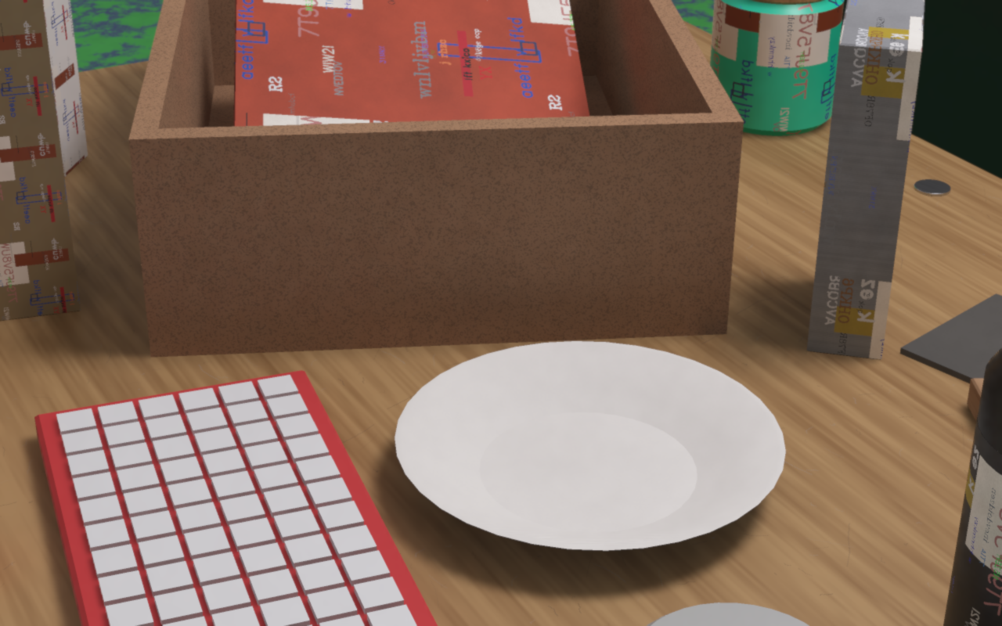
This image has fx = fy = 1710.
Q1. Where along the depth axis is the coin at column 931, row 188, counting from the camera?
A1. 106.7 centimeters.

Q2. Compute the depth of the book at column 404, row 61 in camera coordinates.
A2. 108.2 centimeters.

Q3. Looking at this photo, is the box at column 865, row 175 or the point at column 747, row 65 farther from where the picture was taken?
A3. The point at column 747, row 65.

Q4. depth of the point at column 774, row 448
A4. 76.3 centimeters.

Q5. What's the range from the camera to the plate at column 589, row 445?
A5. 79.6 centimeters.

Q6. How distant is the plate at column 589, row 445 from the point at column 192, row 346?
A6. 21.9 centimeters.

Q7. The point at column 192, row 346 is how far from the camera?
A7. 87.4 centimeters.

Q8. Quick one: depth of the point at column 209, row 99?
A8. 116.2 centimeters.

